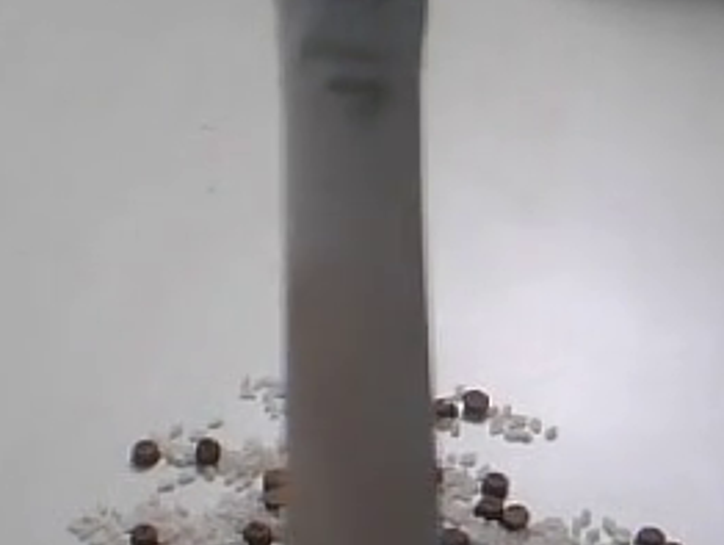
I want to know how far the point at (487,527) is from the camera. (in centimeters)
36.4 cm

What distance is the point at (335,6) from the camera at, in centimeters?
10.8 cm

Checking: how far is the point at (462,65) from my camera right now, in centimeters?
63.1 cm

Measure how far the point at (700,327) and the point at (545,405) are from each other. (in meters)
0.074 m

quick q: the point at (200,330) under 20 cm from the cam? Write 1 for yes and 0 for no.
0

